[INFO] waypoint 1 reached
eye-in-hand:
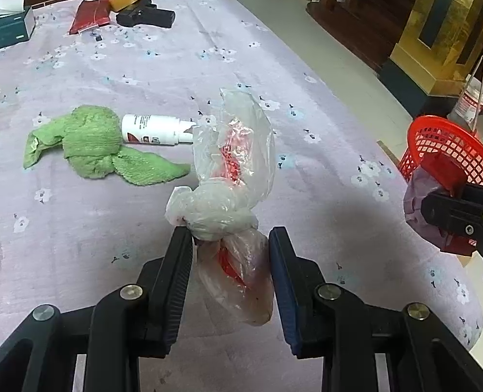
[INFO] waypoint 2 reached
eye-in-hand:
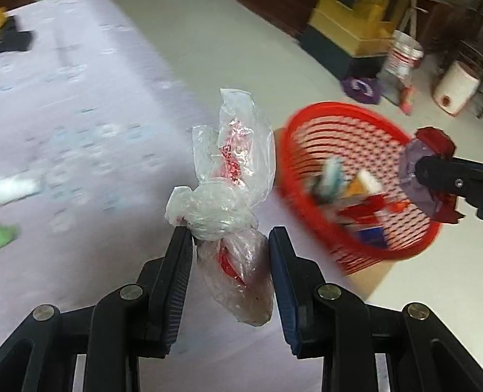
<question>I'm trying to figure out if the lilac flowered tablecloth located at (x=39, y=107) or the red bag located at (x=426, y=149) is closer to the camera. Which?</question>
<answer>the red bag</answer>
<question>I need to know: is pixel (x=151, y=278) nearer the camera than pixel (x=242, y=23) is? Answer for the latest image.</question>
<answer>yep</answer>
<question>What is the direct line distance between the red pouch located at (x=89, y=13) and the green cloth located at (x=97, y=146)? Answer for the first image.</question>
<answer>approx. 17.3 in</answer>
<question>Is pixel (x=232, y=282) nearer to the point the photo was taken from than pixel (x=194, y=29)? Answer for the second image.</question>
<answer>yep</answer>
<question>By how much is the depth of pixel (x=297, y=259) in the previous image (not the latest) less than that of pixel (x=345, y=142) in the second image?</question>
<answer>11.3 in</answer>
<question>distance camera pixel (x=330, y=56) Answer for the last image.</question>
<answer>approx. 70.9 in</answer>
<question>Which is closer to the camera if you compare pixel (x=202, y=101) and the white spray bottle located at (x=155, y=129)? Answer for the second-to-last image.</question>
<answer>the white spray bottle located at (x=155, y=129)</answer>
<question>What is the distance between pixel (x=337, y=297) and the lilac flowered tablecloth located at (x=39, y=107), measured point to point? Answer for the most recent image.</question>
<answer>approx. 15.1 in</answer>
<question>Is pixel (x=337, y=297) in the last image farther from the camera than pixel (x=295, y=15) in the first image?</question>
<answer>nope</answer>
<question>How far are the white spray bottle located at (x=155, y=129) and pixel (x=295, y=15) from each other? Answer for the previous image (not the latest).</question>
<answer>approx. 114.2 in</answer>
